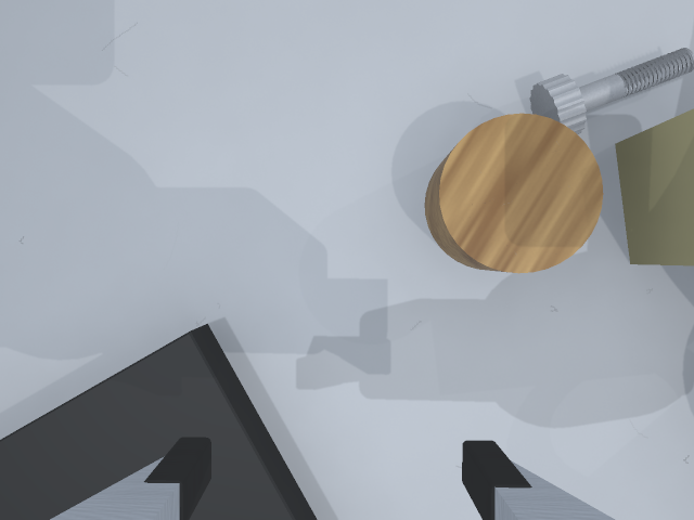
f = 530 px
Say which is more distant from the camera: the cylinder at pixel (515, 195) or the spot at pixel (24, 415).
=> spot at pixel (24, 415)
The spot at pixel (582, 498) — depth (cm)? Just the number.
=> 22.3
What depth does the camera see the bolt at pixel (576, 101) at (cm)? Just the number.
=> 19.9
